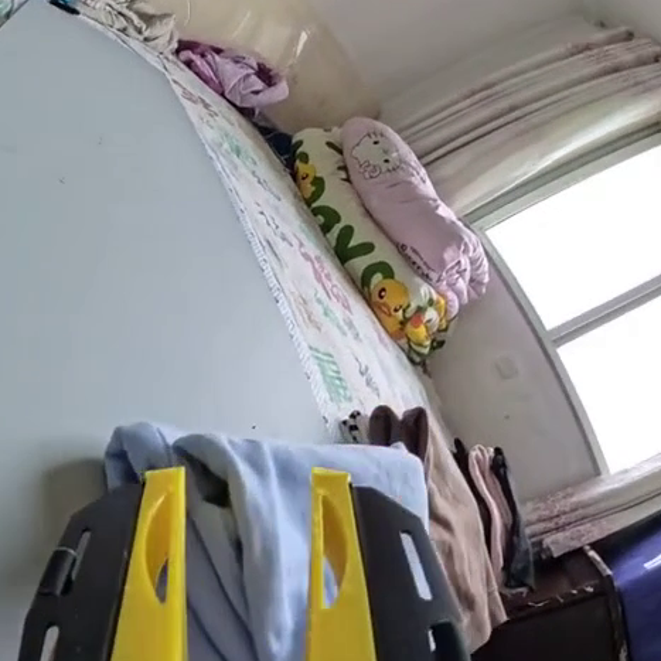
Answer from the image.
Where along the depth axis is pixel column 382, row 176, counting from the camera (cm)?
Its depth is about 140.4 cm.
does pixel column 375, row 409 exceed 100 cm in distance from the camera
No.
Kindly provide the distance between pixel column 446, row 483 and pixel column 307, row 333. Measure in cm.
31.0 cm
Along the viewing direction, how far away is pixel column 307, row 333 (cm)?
The camera is 58.8 cm from pixel column 307, row 333.
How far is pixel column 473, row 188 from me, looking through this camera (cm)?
Pixel column 473, row 188 sits about 181.0 cm away.
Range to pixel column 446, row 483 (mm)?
577 mm, roughly.
